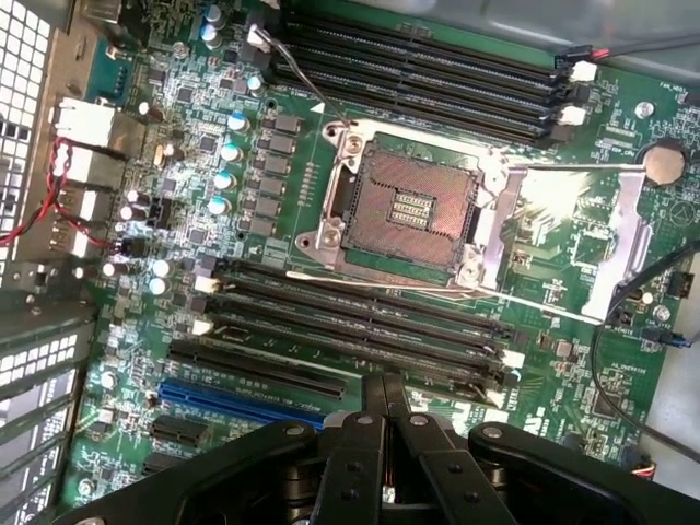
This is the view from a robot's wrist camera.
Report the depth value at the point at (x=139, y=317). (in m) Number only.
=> 0.219
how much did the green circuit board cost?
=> can't tell from the photo
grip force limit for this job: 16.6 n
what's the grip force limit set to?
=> the grip force limit is 16.6 n.
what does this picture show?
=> a black gripper reaching over a green computer motherboard in a metal case, with an empty cpu socket, black memory slots and a few loose wires.
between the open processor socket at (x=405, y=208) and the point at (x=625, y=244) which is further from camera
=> open processor socket at (x=405, y=208)
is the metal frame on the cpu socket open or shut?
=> it's open, swung out to the right of the socket.
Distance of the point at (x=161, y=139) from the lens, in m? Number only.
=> 0.213
